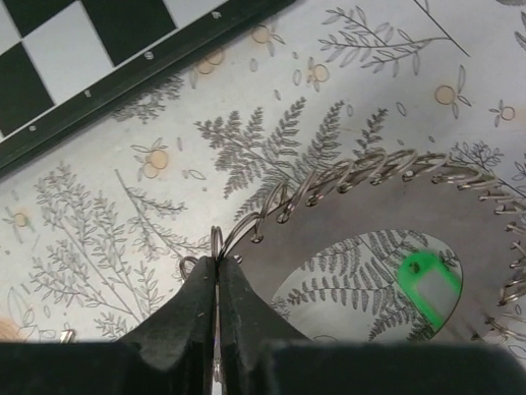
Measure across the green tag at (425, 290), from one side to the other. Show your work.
Actual span ~ 2.3 cm
Opposite edges: (412, 303), (448, 269)
Span in pixels = sqrt((448 - 412)**2 + (303 - 269)**2) = 50 px
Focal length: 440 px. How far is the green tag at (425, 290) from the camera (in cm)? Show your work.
Depth = focal length * actual span / span in pixels = 440 * 2.3 / 50 = 20.2 cm
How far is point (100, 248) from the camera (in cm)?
24.8
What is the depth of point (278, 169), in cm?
21.8
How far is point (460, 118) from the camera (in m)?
0.196
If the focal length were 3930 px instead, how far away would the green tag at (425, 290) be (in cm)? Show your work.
Depth = focal length * actual span / span in pixels = 3930 * 2.3 / 50 = 180.8 cm
